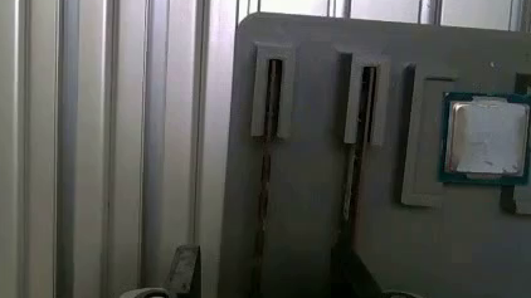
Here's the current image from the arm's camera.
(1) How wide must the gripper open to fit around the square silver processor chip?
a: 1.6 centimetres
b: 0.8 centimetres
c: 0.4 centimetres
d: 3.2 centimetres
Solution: d: 3.2 centimetres
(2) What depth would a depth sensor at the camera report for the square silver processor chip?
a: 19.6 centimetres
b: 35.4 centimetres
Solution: a: 19.6 centimetres
